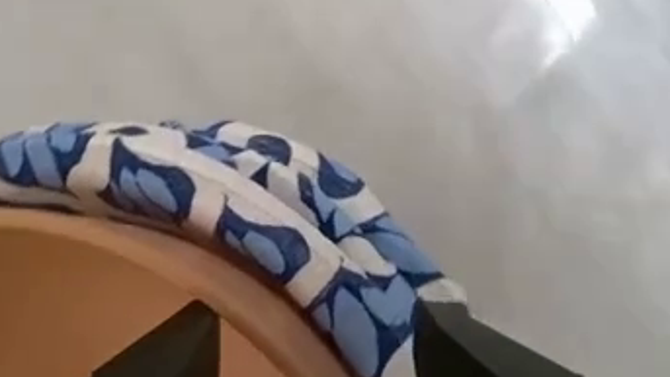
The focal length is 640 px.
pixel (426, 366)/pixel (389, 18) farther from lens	pixel (389, 18)
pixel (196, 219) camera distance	0.117 m
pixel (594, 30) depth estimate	0.193 m
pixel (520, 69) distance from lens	0.197 m
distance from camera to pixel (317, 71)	0.208 m
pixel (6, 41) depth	0.226 m
